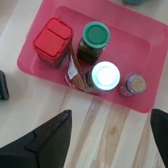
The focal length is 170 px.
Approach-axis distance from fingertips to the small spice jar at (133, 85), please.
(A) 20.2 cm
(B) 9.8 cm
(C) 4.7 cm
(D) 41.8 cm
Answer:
A
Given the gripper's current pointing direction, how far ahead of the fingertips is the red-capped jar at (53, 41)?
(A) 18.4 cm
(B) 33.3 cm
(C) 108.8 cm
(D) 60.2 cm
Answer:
A
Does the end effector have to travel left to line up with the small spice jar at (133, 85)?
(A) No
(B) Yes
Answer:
A
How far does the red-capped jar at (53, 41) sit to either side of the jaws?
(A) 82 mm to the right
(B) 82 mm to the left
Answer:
B
